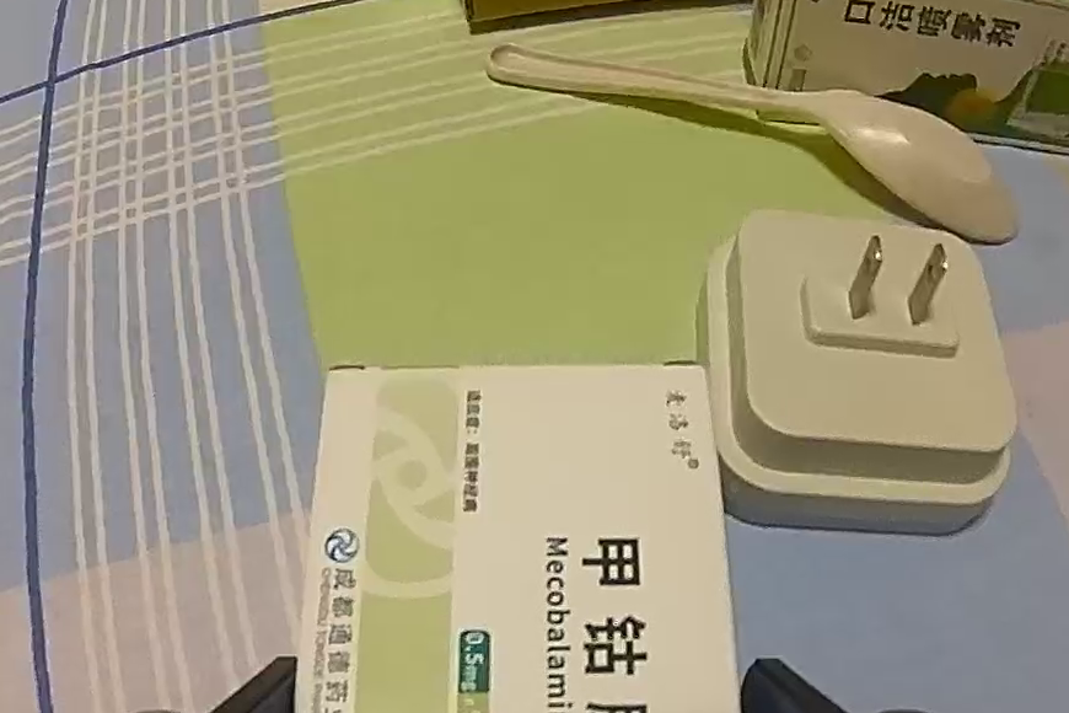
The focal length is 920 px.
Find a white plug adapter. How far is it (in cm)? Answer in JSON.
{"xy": [861, 371], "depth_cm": 16.7}
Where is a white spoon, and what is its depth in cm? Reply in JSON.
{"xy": [858, 132], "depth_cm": 21.2}
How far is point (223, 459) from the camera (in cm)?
18.9
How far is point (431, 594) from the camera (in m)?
0.14
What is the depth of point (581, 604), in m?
0.14
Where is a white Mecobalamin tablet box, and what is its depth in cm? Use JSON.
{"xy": [536, 641], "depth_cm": 14.0}
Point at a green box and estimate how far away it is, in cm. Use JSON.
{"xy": [941, 28], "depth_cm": 20.1}
